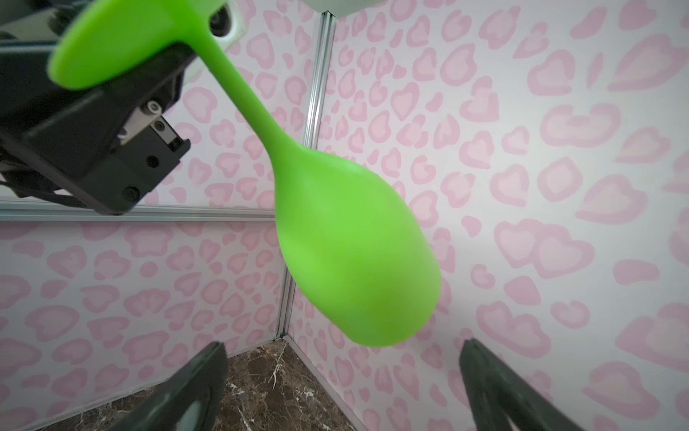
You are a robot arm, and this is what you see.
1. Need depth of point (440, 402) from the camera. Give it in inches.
~18.3 inches
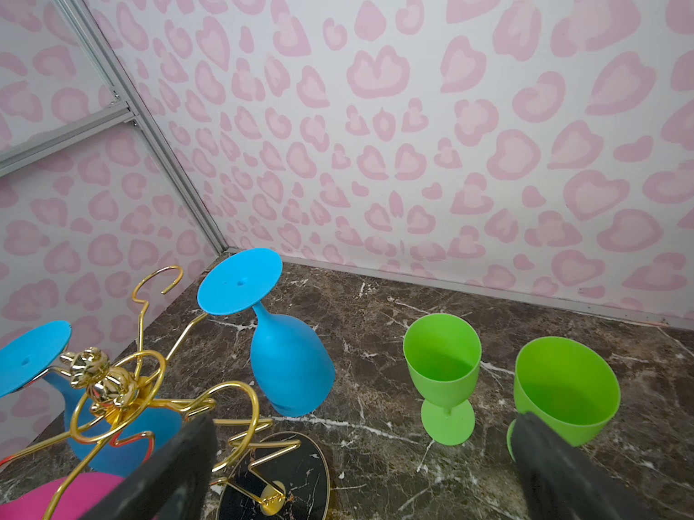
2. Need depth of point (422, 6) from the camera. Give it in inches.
~15.0 inches
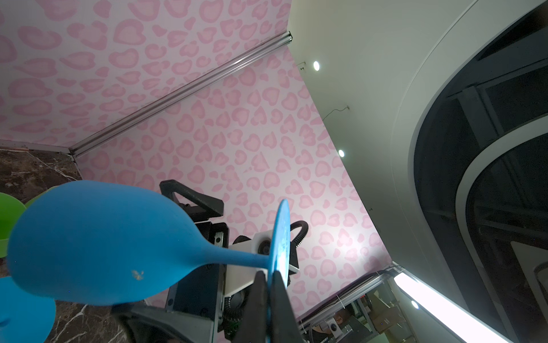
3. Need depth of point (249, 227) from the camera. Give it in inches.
~32.4 inches
